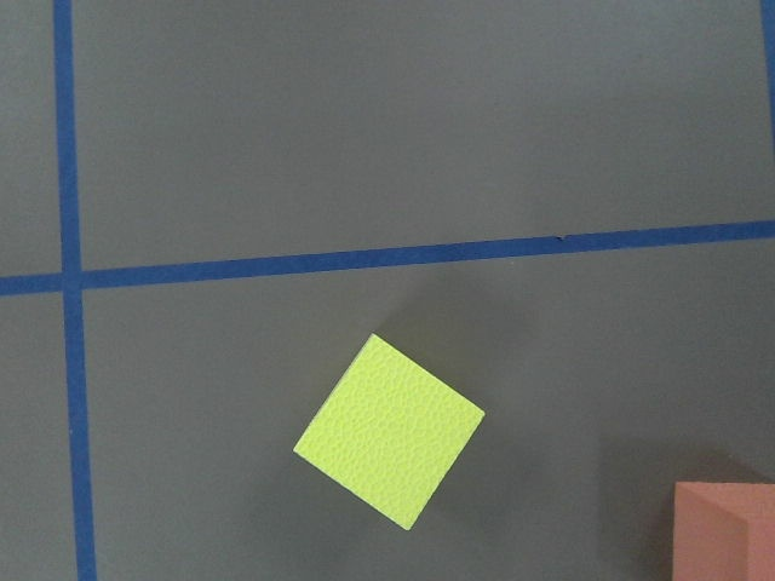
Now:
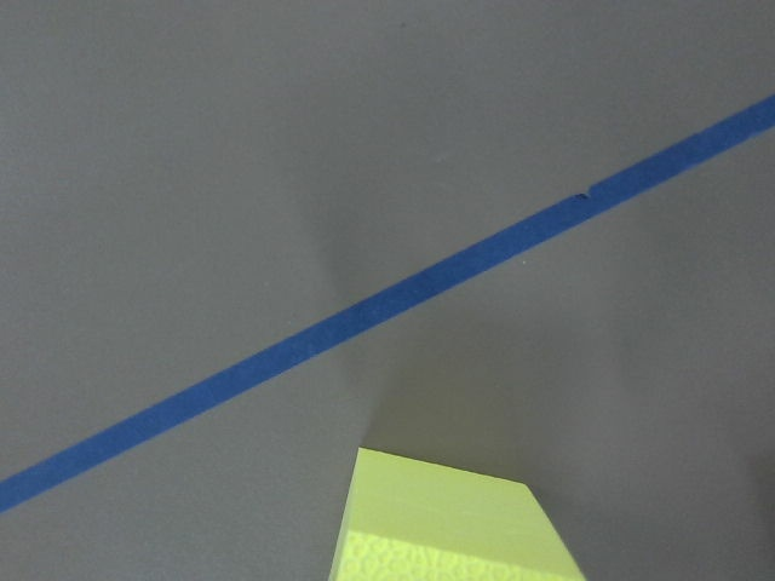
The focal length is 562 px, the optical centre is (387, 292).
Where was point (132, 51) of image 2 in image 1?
[339, 56]
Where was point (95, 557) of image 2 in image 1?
[182, 336]
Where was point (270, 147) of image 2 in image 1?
[393, 139]
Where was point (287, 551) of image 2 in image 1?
[302, 380]
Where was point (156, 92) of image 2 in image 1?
[342, 83]
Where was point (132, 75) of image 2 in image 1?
[333, 69]
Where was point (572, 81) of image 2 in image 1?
[576, 173]
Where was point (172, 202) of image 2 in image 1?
[324, 147]
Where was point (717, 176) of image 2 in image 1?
[640, 259]
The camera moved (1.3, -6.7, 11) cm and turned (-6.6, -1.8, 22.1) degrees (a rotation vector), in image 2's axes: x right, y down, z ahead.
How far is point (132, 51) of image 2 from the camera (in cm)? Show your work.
In image 1: (339, 56)
Lens distortion: small
With the camera's turn undone = (339, 56) rotated by (6.6, 1.8, -22.1) degrees = (252, 13)
Disparity in x = 252 − 132 = 120 px
Pixels from centre = 252 − 387 = -135 px
Depth = (focal length × move right − pixels from centre × move ahead) / disparity = (562 × 1.3 − (-135) × 11) / 120 = (730.6 − (-1485)) / 120 = 2215.6 / 120 = 18.5 cm
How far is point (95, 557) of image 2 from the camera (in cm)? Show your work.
In image 1: (182, 336)
Lens distortion: small
With the camera's turn undone = (182, 336) rotated by (6.6, 1.8, -22.1) degrees = (222, 342)
Disparity in y = 342 − 557 = -215 px
Pixels from centre = 342 − 292 = 50 px
Depth = (focal length × move down − pixels from centre × move ahead) / disparity = (562 × (-6.7) − 50 × 11) / (-215) = (-3765.4 − 550) / (-215) = -4315.4 / (-215) = 20.1 cm
